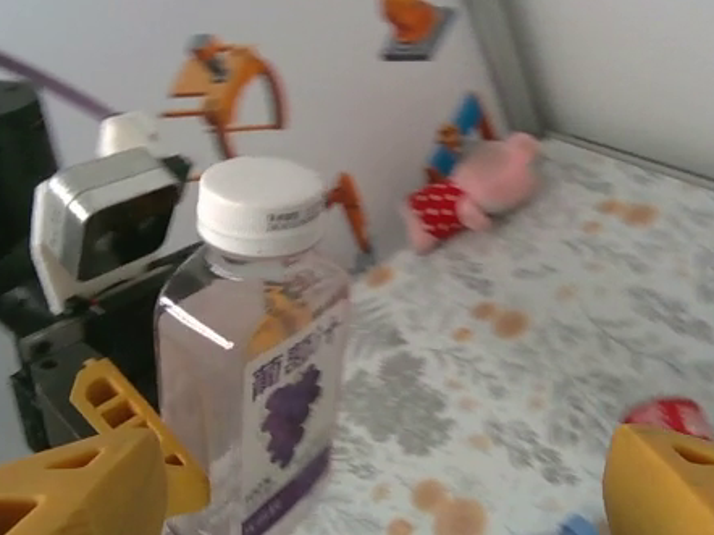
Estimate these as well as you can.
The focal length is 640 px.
Give a pixel on the held bottle, and its distance along the optical axis in inches. 259,374, 8.1 in
How far away from the viewer does pixel 545,387 sit (inches)? Around 24.0 in.
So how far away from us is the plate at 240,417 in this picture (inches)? I don't see a plate.
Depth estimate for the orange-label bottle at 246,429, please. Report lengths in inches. I can't see the orange-label bottle here.
